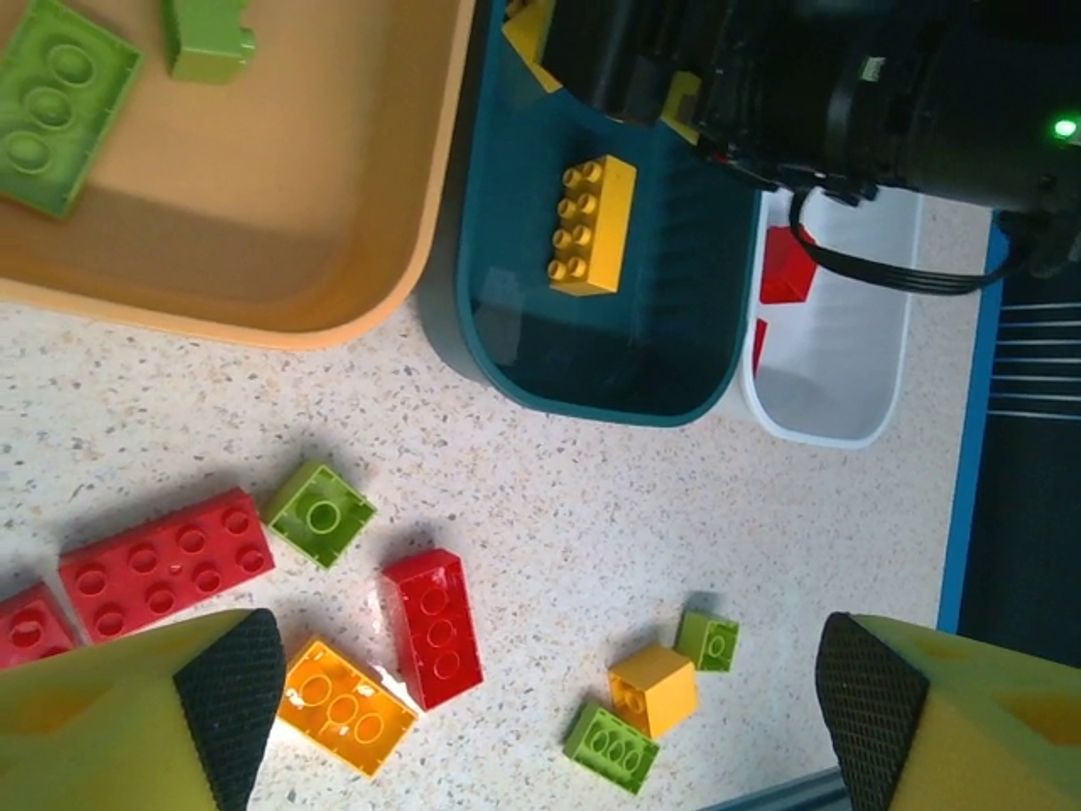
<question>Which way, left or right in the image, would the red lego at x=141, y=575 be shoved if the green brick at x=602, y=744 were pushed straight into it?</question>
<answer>Left</answer>
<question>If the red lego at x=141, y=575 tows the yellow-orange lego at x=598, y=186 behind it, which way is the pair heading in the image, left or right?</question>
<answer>Left</answer>
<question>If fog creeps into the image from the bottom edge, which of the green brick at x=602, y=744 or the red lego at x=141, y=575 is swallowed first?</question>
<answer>The green brick</answer>
